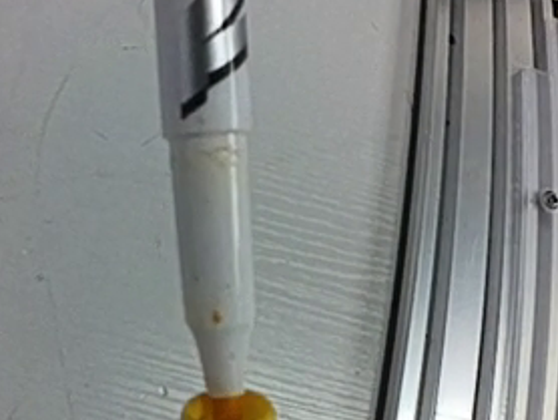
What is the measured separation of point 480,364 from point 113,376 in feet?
0.54

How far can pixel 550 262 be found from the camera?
33.2 cm

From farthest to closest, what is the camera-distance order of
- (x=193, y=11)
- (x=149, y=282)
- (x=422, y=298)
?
(x=422, y=298)
(x=149, y=282)
(x=193, y=11)

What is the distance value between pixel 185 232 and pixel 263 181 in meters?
0.23

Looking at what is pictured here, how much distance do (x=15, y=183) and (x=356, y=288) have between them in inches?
6.07

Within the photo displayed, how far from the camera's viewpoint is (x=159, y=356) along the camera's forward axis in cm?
26.2

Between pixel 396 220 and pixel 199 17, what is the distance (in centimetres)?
26.4

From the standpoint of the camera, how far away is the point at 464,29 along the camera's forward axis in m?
0.37

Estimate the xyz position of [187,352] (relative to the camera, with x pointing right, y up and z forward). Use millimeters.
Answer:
(-36, -57, 267)

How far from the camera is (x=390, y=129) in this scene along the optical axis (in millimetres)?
341

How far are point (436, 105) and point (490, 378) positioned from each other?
13.9cm

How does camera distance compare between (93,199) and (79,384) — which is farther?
(93,199)

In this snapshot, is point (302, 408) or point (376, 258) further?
point (376, 258)

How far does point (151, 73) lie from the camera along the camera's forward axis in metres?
0.30

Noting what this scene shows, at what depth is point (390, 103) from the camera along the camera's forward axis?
34.6 cm

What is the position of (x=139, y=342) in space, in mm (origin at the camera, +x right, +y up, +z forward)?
(-55, -52, 262)

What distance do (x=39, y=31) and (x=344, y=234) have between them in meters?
0.17

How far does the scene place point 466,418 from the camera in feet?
0.94

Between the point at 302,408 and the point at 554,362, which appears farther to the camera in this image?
the point at 554,362

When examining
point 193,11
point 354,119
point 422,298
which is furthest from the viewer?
point 354,119

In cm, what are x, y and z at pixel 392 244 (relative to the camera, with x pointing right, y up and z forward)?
(5.3, -1.6, 31.7)

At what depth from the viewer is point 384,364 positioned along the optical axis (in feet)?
0.97

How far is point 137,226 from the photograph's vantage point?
278 millimetres
